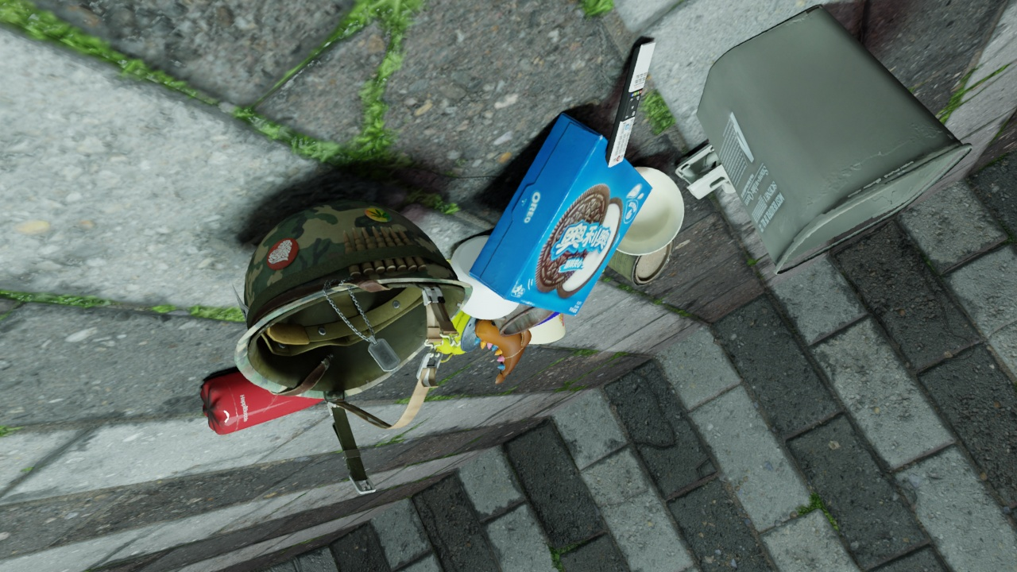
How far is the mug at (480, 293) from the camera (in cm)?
92.1
